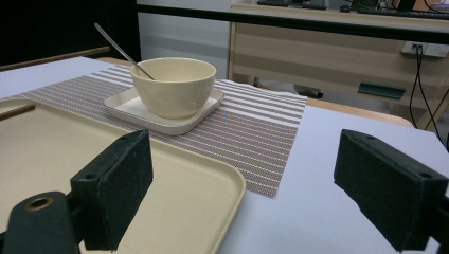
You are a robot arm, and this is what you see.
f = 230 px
Query: Determine whether the bowl at pixel (174, 94) is down or up from the tray at pixel (52, 140) in the image.
Result: up
Query: Which direction, right or left, would a robot push the tray at pixel (52, 140) to get it to the placemat at pixel (244, 135)?
Result: right
Query: Is the placemat at pixel (244, 135) to the right of the bowl at pixel (174, 94) or to the left of it, in the image?
Result: right
Query: in the photo, does the placemat at pixel (244, 135) have to go down or up to get to the bowl at pixel (174, 94)?
Result: up
Query: Is the bowl at pixel (174, 94) under 0.2 metres wide?
Result: yes
